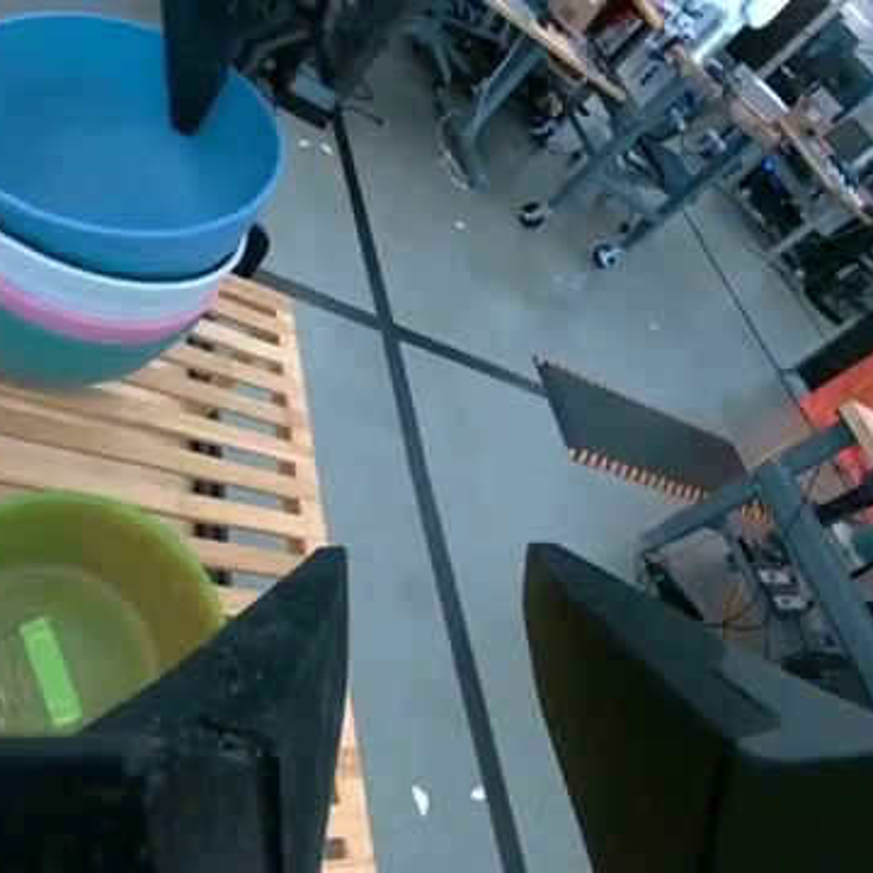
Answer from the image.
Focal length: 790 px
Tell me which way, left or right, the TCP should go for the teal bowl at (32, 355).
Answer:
left
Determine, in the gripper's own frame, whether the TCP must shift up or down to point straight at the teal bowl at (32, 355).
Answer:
down
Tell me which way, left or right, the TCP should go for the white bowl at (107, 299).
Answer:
left
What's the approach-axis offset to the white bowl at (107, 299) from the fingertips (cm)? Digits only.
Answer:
22.7
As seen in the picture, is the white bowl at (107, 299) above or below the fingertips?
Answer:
above
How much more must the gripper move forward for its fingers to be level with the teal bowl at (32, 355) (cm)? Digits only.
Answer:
24.6
